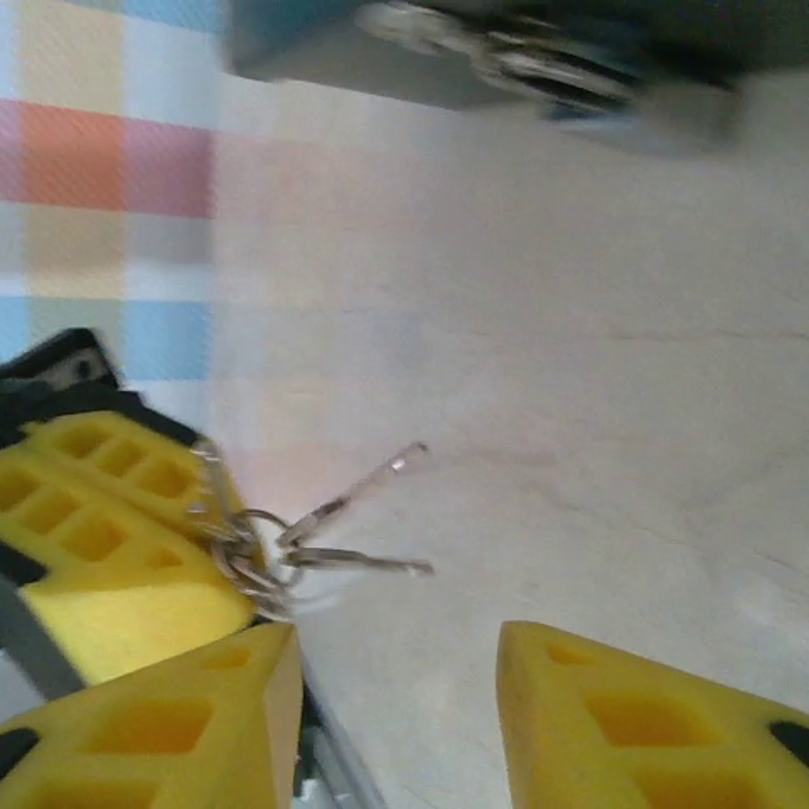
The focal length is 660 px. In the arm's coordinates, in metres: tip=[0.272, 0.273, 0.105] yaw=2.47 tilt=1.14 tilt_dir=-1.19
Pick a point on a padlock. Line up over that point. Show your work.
Padlock: pixel (546, 63)
Spot straight below the gripper: (807, 572)
Gap right in the picture ≈ -0.016 m
Gap up in the picture ≈ 0.102 m
Picture right, in the arm's axes = (cos(yaw), sin(yaw)) = (cos(2.47), sin(2.47)) = (-0.783, 0.622)
Picture up, in the arm's axes = (-sin(yaw), cos(yaw)) = (-0.622, -0.783)
Move = gap right * picture right + gap up * picture up = -0.016 * (-0.783, 0.622) + 0.102 * (-0.622, -0.783) = (-0.051, -0.090) m
Target = tip + move = (0.272, 0.273) + (-0.051, -0.090) = (0.221, 0.183) m
Distance to move = sqrt((-0.051)^2 + (-0.090)^2) = 0.103 m
Lined up before the move (within 0.02 m)? 0.103 >= 0.02, so no
